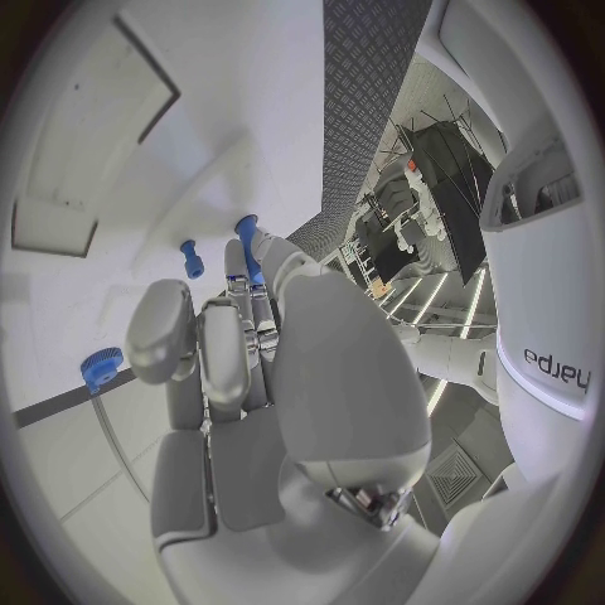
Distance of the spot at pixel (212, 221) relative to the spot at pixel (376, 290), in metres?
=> 3.473 metres.
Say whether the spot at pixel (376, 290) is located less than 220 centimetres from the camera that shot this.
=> No.
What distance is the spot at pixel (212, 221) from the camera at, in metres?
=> 0.106 metres.
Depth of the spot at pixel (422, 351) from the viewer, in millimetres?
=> 361 millimetres.
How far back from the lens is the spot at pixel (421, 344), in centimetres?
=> 36.9 centimetres.
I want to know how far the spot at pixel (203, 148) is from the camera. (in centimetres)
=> 6.1 centimetres.
